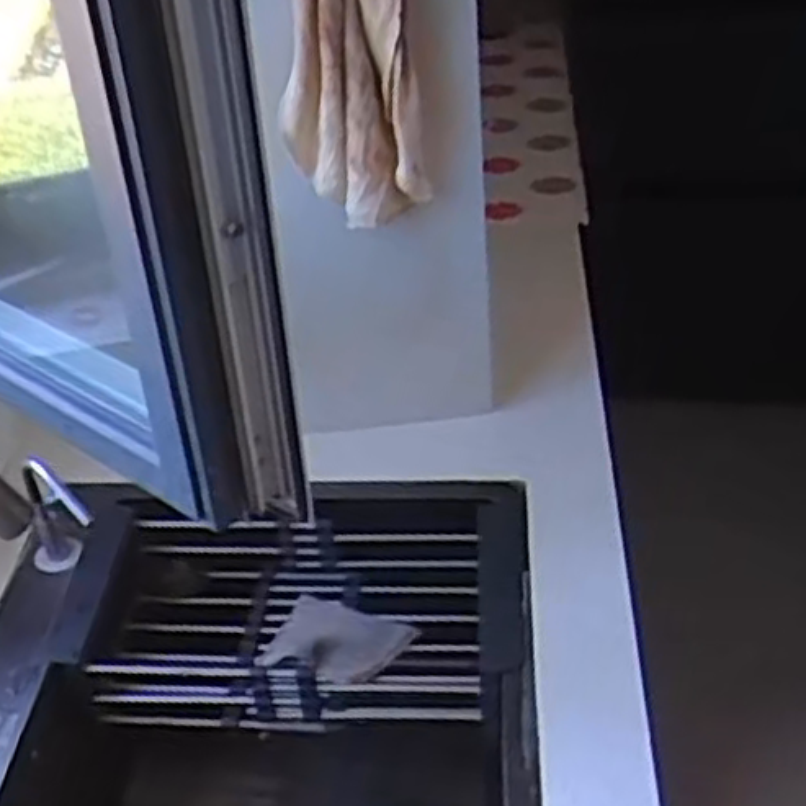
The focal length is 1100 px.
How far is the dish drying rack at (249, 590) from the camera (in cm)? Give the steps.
Edge pixels: (92, 640), (480, 652)
True span ≈ 34.0 cm
Span in pixels = √((480 - 92)² + (652 - 640)²) = 388 px
Depth = focal length × true span / span in pixels = 1100 × 34.0 / 388 = 96.4 cm
